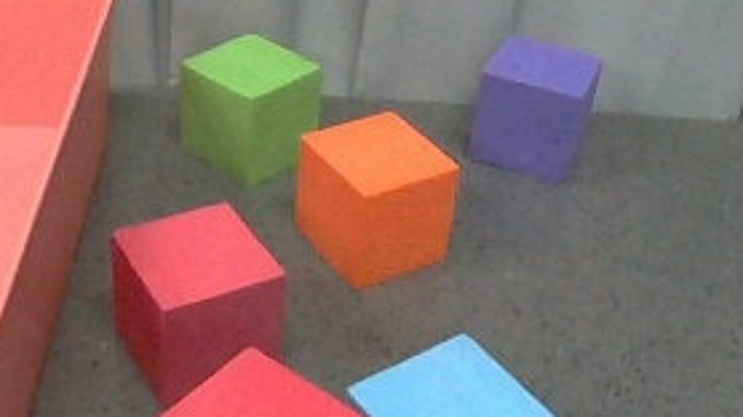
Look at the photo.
* **grip width for the purple cube at column 538, row 86:** 2.6 inches
